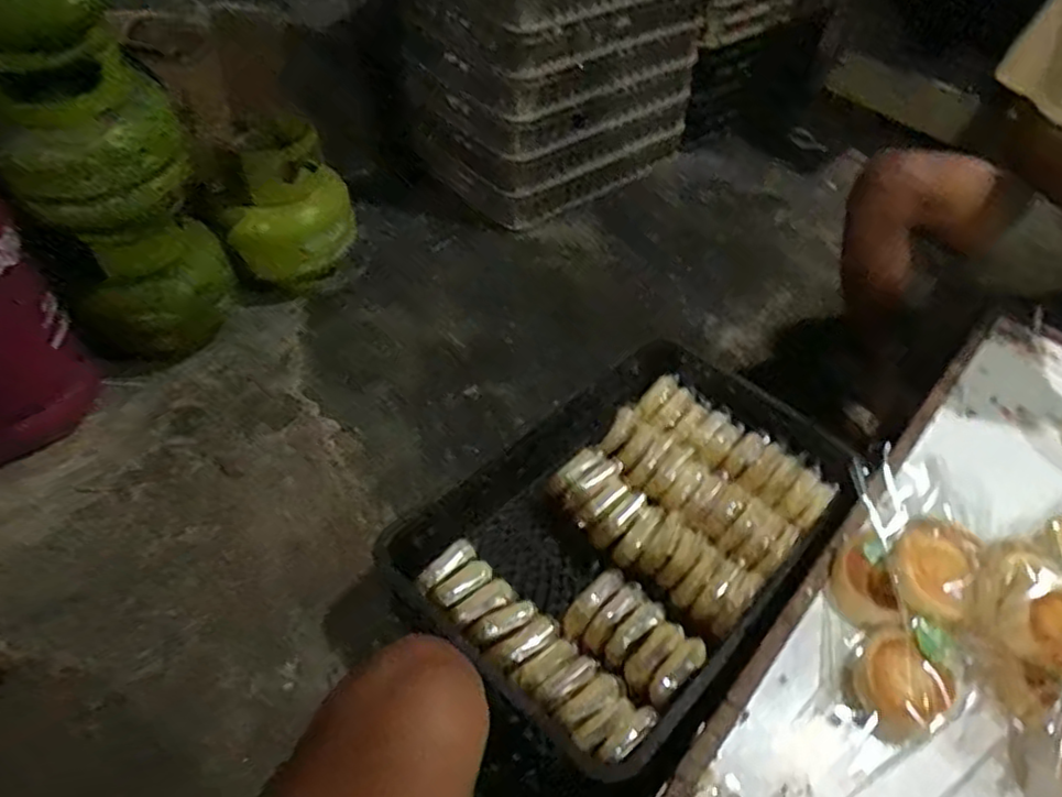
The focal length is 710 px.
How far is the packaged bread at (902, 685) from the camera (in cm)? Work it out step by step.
Edge pixels: (865, 639), (941, 716)
Real span ≈ 10.1 cm
Span in the image = √((941 - 865)² + (716 - 639)²) = 108 px
Distance from the camera = focal length · real span / span in the image = 710 · 10.1 / 108 = 66.4 cm
